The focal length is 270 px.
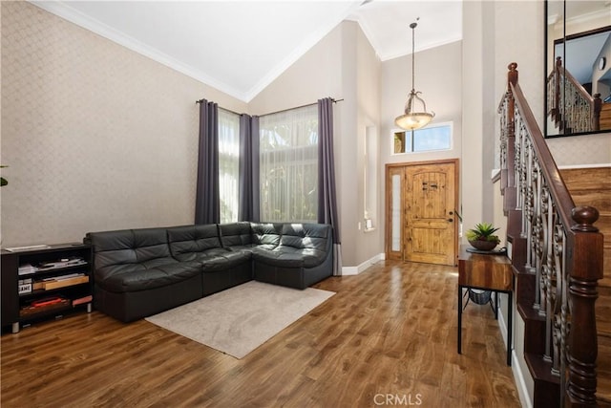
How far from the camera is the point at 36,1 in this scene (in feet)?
9.61

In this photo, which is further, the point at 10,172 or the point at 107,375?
the point at 10,172

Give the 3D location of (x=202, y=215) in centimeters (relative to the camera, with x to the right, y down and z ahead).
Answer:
(-179, 20, 462)

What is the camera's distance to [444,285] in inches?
158

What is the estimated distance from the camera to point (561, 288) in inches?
44.4

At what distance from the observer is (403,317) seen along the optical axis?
2891mm

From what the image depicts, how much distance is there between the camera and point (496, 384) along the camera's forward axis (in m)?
1.81

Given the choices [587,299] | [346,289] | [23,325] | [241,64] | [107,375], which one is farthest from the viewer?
[241,64]

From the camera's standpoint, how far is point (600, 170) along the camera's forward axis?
6.76ft

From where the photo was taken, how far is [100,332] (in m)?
2.55

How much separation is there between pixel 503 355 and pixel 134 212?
456 cm

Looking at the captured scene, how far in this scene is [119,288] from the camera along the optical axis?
8.98 ft

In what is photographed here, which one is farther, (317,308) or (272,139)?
(272,139)

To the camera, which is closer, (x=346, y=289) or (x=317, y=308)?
(x=317, y=308)

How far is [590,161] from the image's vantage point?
8.86 feet

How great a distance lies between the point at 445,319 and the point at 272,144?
4.14 meters

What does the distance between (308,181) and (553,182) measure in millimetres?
3925

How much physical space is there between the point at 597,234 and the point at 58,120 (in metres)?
4.64

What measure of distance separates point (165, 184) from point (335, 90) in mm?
3281

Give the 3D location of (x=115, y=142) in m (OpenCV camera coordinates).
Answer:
(-2.60, -0.84, 3.63)

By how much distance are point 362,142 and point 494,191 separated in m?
2.41

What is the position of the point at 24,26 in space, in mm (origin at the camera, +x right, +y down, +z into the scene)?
(-3045, -1923, 2875)

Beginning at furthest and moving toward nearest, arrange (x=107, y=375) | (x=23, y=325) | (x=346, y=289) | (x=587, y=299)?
1. (x=346, y=289)
2. (x=23, y=325)
3. (x=107, y=375)
4. (x=587, y=299)
